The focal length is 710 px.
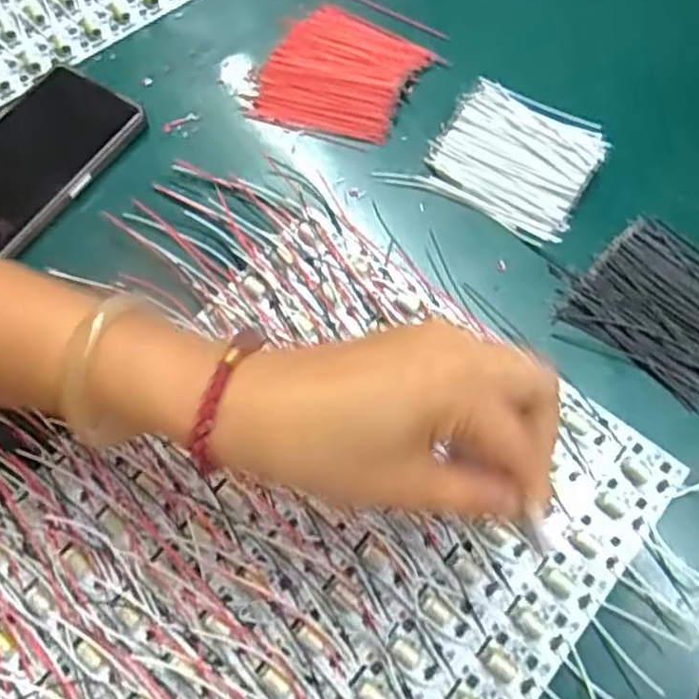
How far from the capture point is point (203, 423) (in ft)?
0.799

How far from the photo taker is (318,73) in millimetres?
437

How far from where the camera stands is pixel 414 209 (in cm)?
40.7

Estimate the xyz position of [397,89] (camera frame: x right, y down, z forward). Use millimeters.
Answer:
(29, -155, 423)

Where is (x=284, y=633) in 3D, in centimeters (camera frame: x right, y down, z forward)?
(-2.9, 12.8, 31.8)

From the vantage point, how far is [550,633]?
31.5 centimetres

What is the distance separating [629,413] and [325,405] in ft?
0.608

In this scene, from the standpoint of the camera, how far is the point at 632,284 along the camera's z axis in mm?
372

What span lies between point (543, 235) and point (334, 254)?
117 mm

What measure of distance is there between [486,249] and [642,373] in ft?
0.347

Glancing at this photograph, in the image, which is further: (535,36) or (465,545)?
(535,36)

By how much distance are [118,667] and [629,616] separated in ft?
0.738

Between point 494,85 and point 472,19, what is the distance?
60 mm

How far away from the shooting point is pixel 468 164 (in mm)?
410

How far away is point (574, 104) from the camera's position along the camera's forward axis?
429 millimetres

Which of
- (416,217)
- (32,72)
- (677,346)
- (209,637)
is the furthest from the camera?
(32,72)

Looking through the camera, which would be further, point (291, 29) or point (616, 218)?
point (291, 29)

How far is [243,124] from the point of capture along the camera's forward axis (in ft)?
1.429

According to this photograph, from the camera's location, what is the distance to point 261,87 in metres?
0.441

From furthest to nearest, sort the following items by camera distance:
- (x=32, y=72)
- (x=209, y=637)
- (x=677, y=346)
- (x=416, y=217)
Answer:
(x=32, y=72), (x=416, y=217), (x=677, y=346), (x=209, y=637)

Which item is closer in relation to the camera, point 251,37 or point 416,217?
point 416,217

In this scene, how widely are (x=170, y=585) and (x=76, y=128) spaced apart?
27.9 cm

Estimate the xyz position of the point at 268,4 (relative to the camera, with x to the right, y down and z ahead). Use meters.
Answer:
(-0.054, -0.231, 0.473)
